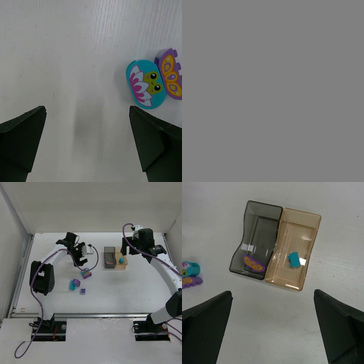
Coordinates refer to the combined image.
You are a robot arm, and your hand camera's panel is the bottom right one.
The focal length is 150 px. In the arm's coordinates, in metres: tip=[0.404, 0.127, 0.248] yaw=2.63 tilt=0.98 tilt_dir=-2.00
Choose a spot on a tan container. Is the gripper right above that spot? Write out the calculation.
Tan container: pixel (286, 278)
Going straight down, the gripper lands at: (287, 290)
Offset right in the image ≈ -0.001 m
Offset up in the image ≈ 0.030 m
Image right, in the arm's axes = (cos(yaw), sin(yaw)) = (cos(2.63), sin(2.63)) = (-0.872, 0.490)
Image up, in the arm's axes = (-sin(yaw), cos(yaw)) = (-0.490, -0.872)
Move = offset right * image right + offset up * image up = -0.001 * (-0.872, 0.490) + 0.030 * (-0.490, -0.872) = (-0.014, -0.027) m
Goal = tip + move = (0.404, 0.127) + (-0.014, -0.027) = (0.390, 0.100) m
Length of the move = sqrt((-0.014)^2 + (-0.027)^2) = 0.030 m
Lined up (within 0.02 m)? 0.030 >= 0.02, so no
